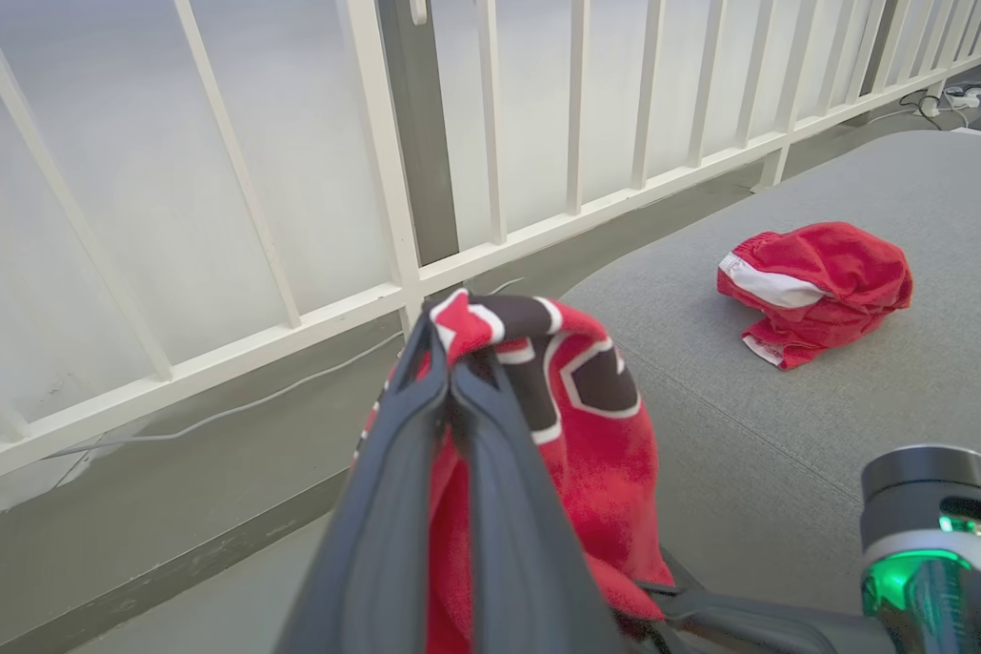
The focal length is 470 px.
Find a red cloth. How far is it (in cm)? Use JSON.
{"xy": [819, 275], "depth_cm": 41.8}
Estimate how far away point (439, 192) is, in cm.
103.0
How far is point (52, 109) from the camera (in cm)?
68.7
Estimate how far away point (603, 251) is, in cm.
120.9
